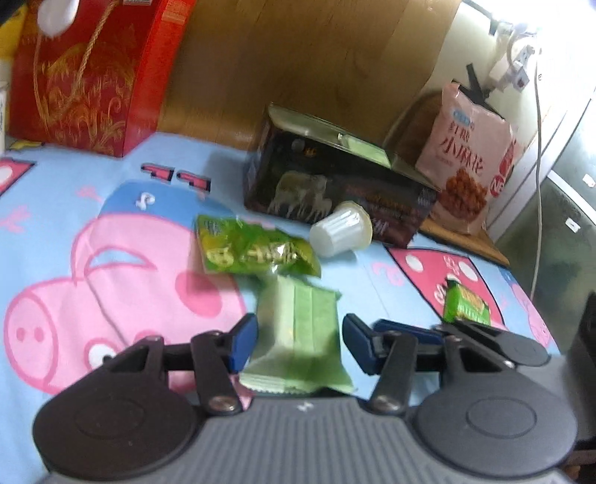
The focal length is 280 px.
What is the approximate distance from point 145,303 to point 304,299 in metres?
0.097

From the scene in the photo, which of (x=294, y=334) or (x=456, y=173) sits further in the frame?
(x=456, y=173)

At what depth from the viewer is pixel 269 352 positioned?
0.134m

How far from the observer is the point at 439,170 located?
406 mm

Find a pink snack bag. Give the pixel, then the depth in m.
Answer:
[465, 161], 0.388 m

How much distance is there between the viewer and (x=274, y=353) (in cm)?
13.5

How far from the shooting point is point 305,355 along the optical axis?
0.139 meters

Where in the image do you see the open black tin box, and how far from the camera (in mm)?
[335, 188], 254 mm

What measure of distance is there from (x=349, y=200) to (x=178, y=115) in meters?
0.277

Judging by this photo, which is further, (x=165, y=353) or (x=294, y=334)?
(x=294, y=334)

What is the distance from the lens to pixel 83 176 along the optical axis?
0.189 m

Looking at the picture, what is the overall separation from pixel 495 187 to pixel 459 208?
0.093 m

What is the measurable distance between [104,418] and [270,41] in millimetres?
406

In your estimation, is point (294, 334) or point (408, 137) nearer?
point (294, 334)

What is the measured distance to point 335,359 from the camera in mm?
144

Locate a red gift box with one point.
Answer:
[85,74]

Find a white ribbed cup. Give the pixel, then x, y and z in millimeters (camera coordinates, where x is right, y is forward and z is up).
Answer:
(340, 230), at (30, 232, 21)

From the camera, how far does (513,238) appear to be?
0.565m

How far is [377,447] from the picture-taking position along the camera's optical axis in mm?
45

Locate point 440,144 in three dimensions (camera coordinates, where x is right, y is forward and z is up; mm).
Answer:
(222, 390, 182)

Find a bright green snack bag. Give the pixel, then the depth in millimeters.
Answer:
(257,251), 190 millimeters

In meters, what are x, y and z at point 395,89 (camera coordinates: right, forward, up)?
(0.141, 0.360, 0.260)

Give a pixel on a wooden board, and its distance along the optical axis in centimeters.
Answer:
(316, 59), 31.5 centimeters
